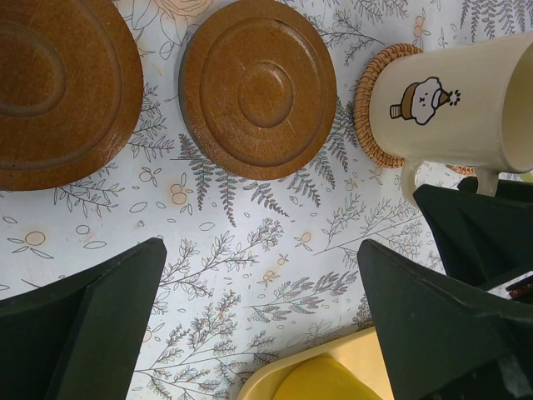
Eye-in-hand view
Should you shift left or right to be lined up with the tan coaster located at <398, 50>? Right
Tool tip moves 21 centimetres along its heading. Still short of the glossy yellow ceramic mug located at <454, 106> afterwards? Nope
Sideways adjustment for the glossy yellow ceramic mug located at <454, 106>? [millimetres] 115 millimetres to the right
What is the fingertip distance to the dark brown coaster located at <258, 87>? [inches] 4.3 inches
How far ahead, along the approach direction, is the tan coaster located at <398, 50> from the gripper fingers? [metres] 0.174 metres
